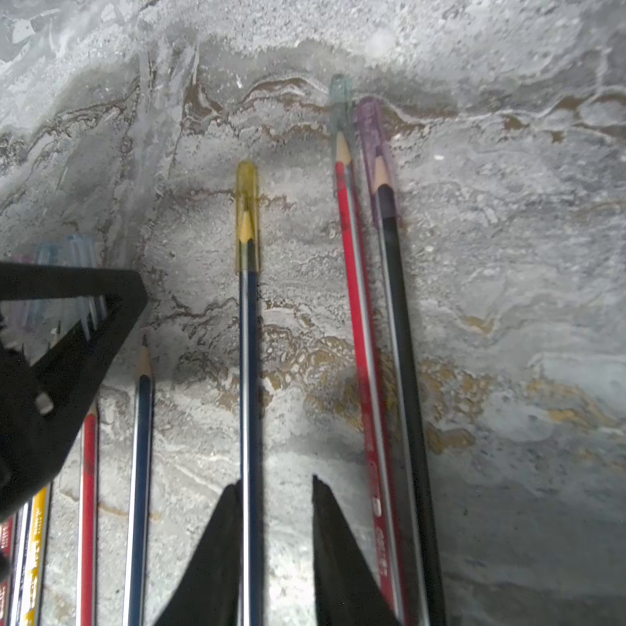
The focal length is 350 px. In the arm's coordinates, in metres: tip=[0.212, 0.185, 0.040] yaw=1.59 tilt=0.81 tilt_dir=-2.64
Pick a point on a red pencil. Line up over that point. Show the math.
Red pencil: at (360, 324)
Spot straight below the gripper: (321, 481)
Gap right in the image ≈ 0.017 m
Gap up in the image ≈ 0.050 m
Image right, in the arm's axes = (cos(yaw), sin(yaw)) = (cos(1.59), sin(1.59)) = (-0.019, 1.000)
Image up, in the arm's axes = (-sin(yaw), cos(yaw)) = (-1.000, -0.019)
Move = gap right × image right + gap up × image up = 0.017 × (-0.019, 1.000) + 0.050 × (-1.000, -0.019) = (-0.050, 0.016) m
Target = tip + move = (0.212, 0.185) + (-0.050, 0.016) = (0.162, 0.201) m
Length of the move = √((-0.050)² + 0.016²) = 0.052 m
Lined up to begin with (within 0.02 m)? 0.052 ≥ 0.02, so no
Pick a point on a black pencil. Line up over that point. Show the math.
Black pencil: at (402, 324)
Spot straight below the gripper: (321, 481)
Gap right in the image ≈ 0.031 m
Gap up in the image ≈ 0.049 m
Image right, in the arm's axes = (cos(yaw), sin(yaw)) = (cos(1.59), sin(1.59)) = (-0.019, 1.000)
Image up, in the arm's axes = (-sin(yaw), cos(yaw)) = (-1.000, -0.019)
Move = gap right × image right + gap up × image up = 0.031 × (-0.019, 1.000) + 0.049 × (-1.000, -0.019) = (-0.050, 0.030) m
Target = tip + move = (0.212, 0.185) + (-0.050, 0.030) = (0.162, 0.215) m
Length of the move = √((-0.050)² + 0.030²) = 0.058 m
Lined up to begin with (within 0.02 m)? 0.058 ≥ 0.02, so no
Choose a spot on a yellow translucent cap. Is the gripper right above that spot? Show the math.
Yellow translucent cap: at (245, 217)
Spot straight below the gripper: (321, 481)
Gap right in the image ≈ -0.030 m
Gap up in the image ≈ 0.096 m
Image right, in the arm's axes = (cos(yaw), sin(yaw)) = (cos(1.59), sin(1.59)) = (-0.019, 1.000)
Image up, in the arm's axes = (-sin(yaw), cos(yaw)) = (-1.000, -0.019)
Move = gap right × image right + gap up × image up = -0.030 × (-0.019, 1.000) + 0.096 × (-1.000, -0.019) = (-0.095, -0.032) m
Target = tip + move = (0.212, 0.185) + (-0.095, -0.032) = (0.117, 0.153) m
Length of the move = √((-0.095)² + (-0.032)²) = 0.100 m
Lined up (within 0.02 m)? 0.100 ≥ 0.02, so no
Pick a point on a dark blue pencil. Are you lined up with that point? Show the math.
Dark blue pencil: at (251, 379)
Spot straight below the gripper: (321, 481)
Gap right in the image ≈ -0.027 m
Gap up in the image ≈ 0.033 m
Image right, in the arm's axes = (cos(yaw), sin(yaw)) = (cos(1.59), sin(1.59)) = (-0.019, 1.000)
Image up, in the arm's axes = (-sin(yaw), cos(yaw)) = (-1.000, -0.019)
Move = gap right × image right + gap up × image up = -0.027 × (-0.019, 1.000) + 0.033 × (-1.000, -0.019) = (-0.032, -0.028) m
Target = tip + move = (0.212, 0.185) + (-0.032, -0.028) = (0.180, 0.157) m
Length of the move = √((-0.032)² + (-0.028)²) = 0.043 m
Lined up (within 0.02 m)? 0.043 ≥ 0.02, so no
